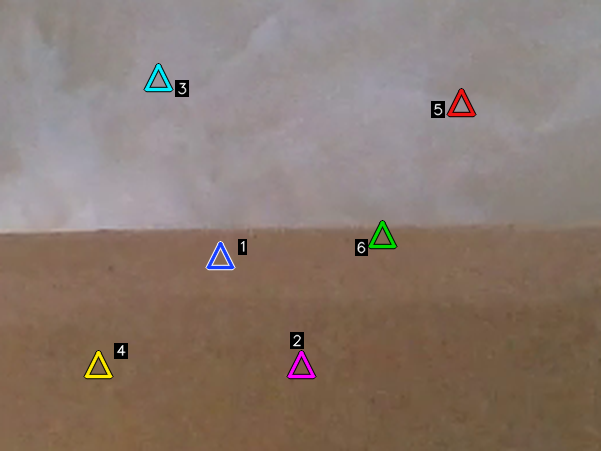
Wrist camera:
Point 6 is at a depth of 3.2 inches.
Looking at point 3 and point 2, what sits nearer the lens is point 2.
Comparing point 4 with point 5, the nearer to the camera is point 4.
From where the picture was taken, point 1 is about 3.4 inches away.
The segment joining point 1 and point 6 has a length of 0.6 inches.
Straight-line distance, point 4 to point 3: 7.9 inches.
